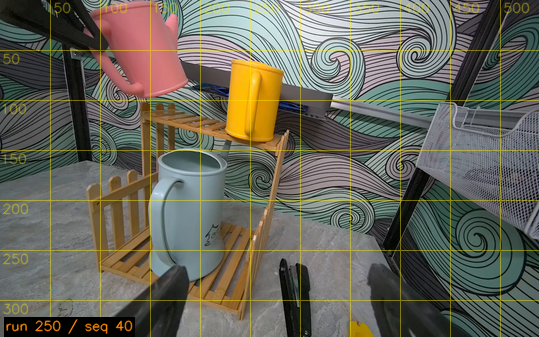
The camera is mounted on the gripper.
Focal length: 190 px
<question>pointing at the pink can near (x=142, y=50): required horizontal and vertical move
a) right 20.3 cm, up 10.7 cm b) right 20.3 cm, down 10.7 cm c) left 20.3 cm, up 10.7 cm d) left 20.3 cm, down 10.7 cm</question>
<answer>c) left 20.3 cm, up 10.7 cm</answer>
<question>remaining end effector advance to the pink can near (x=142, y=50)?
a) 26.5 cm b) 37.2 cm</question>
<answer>a) 26.5 cm</answer>
